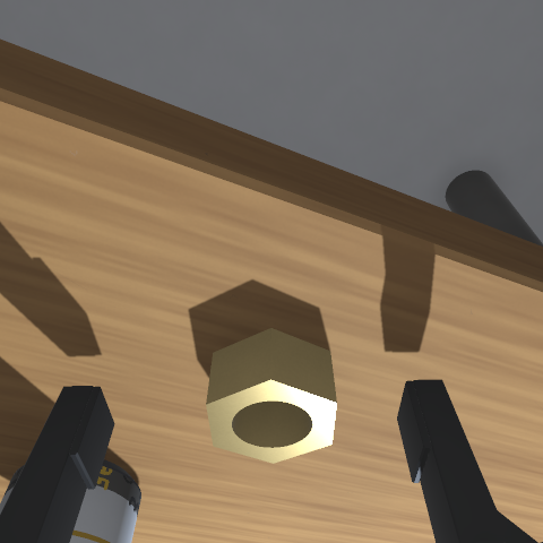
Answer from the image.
Distance from the fingertips to the nut: 1.8 cm.
The straight-line distance between the gripper tips and the spot at (16, 209) is 8.6 cm.
The side offset from the fingertips to the spot at (423, 346) works out to 5.5 cm to the right.
Moving straight along its axis, the tool tip reaches the level of the spot at (423, 346) after 1.5 cm.
